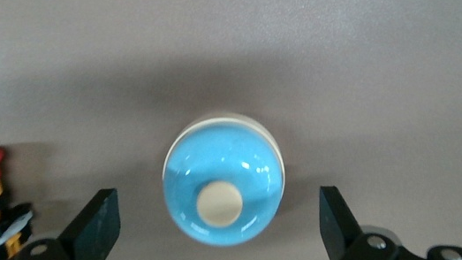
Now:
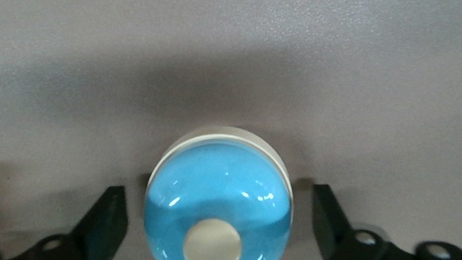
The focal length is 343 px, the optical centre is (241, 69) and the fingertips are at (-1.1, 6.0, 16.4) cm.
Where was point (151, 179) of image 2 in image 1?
[168, 154]
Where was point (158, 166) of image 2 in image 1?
[174, 144]
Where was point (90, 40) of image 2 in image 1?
[117, 41]
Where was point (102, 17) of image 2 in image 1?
[126, 22]
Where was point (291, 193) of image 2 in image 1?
[283, 168]
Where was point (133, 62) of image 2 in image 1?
[153, 60]
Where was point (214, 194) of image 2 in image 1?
[221, 163]
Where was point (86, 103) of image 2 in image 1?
[113, 93]
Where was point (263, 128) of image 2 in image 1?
[260, 114]
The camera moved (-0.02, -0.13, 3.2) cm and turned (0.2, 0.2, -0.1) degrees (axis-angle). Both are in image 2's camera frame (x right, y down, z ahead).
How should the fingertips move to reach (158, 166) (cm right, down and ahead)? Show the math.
Same point in image 1: (174, 144)
Lens distortion: small
With the camera's turn undone = (174, 144) rotated by (-0.2, -0.2, 0.1) degrees = (173, 145)
Shift in y = 145 − 166 = -21 px
Pixels from centre = 145 − 69 = 76 px
Depth = (focal length × move down − pixels from centre × move ahead) ÷ shift = (343 × (-0.13) − 76 × 3.2) ÷ (-21) = (-44.59 − 243.2) ÷ (-21) = -287.79 ÷ (-21) = 13.7 cm
Right of the camera = (x − centre x) × depth ÷ focal length = (158 − 241) × 13.7 ÷ 343 = -3.3 cm
Down from the camera = (y − centre y) × depth ÷ focal length = (166 − 69) × 13.7 ÷ 343 = 3.9 cm
From the fingertips = (right, down, depth) − fingertips = (-3.3, 3.9, 13.7) − (-1.1, 6.0, 16.4) = (-2.2, -2.1, -2.7) cm
Between the fingers? no
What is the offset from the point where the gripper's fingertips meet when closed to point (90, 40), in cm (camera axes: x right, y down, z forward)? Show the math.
Same point in image 1: (117, 41)
Lens distortion: small
With the camera's turn undone = (117, 41) rotated by (-0.2, -0.2, 0.1) degrees = (116, 42)
Shift in x = 116 − 90 = 26 px
Pixels from centre = 116 − 241 = -125 px
Depth = (focal length × move right − pixels from centre × move ahead) ÷ shift = (343 × (-0.02) − (-125) × 3.2) ÷ 26 = (-6.86 − (-400)) ÷ 26 = 393.14 ÷ 26 = 15.1 cm
Right of the camera = (x − centre x) × depth ÷ focal length = (90 − 241) × 15.1 ÷ 343 = -6.6 cm
Down from the camera = (y − centre y) × depth ÷ focal length = (40 − 69) × 15.1 ÷ 343 = -1.3 cm
From the fingertips = (right, down, depth) − fingertips = (-6.6, -1.3, 15.1) − (-1.1, 6.0, 16.4) = (-5.5, -7.3, -1.3) cm
Between the fingers? no
